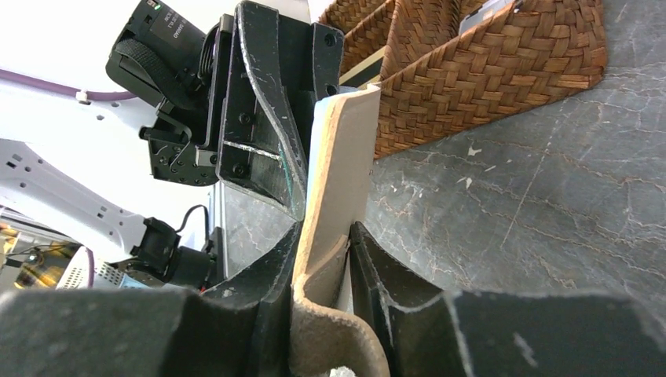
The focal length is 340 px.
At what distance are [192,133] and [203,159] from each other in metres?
0.088

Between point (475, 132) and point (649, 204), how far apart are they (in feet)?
0.384

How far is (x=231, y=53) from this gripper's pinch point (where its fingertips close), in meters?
0.114

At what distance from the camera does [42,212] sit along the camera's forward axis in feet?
1.291

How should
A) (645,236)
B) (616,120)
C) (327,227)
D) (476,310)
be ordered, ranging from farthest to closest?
(616,120)
(645,236)
(327,227)
(476,310)

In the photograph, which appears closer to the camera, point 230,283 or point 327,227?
point 230,283

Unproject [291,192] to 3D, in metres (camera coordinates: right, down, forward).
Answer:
(-0.018, 0.001, 0.157)

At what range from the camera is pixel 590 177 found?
0.587ft

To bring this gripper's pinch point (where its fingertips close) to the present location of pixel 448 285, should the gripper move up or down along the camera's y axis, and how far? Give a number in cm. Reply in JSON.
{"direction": "down", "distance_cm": 4.5}

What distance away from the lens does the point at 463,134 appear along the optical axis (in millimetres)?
262

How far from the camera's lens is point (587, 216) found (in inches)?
6.81

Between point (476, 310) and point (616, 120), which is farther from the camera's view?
point (616, 120)

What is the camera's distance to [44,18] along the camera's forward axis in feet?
1.924

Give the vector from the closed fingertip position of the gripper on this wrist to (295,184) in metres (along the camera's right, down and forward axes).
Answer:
(-0.015, -0.019, 0.006)

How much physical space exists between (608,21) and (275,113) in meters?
0.212

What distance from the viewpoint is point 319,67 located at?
19.5cm

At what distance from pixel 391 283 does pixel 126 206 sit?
2.769ft

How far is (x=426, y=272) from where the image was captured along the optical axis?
0.779ft

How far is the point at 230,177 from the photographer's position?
0.198 meters

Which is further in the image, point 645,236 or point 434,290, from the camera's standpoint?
point 645,236

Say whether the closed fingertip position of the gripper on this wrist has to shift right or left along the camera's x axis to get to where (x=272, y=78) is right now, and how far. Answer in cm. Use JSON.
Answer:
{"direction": "left", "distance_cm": 2.9}

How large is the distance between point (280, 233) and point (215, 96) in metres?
0.264

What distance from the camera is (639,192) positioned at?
0.526 ft

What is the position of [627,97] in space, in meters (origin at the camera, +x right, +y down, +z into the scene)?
(0.159, -0.049, 0.181)

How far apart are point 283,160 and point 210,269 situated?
1.485 feet

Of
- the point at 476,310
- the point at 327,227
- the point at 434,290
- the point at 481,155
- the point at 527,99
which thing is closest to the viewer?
the point at 476,310

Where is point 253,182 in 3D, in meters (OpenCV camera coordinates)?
(-0.044, -0.004, 0.193)
